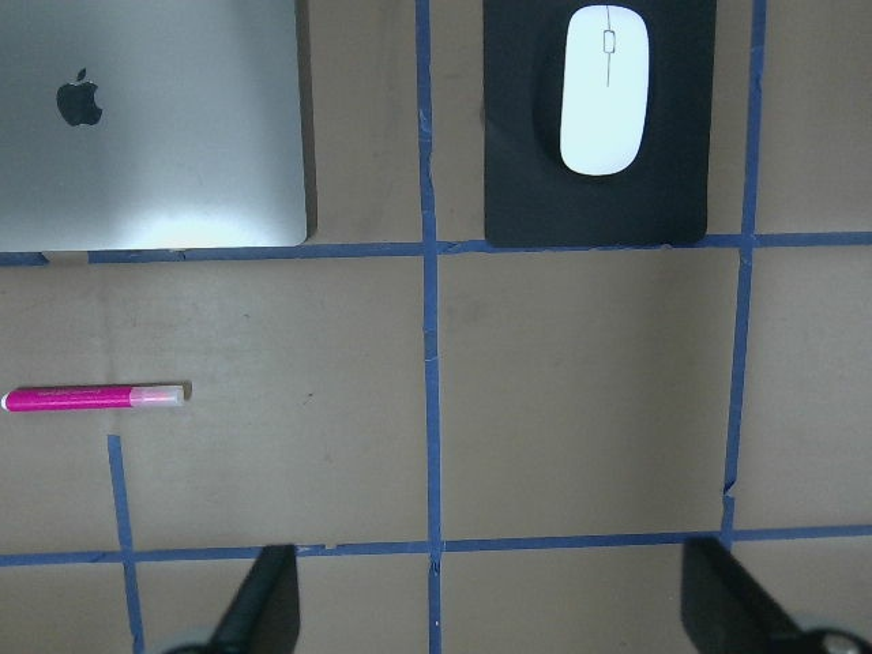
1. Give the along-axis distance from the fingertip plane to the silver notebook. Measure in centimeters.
Estimated 29.7 cm.
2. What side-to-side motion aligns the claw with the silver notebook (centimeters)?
About 21.3 cm left, I think.
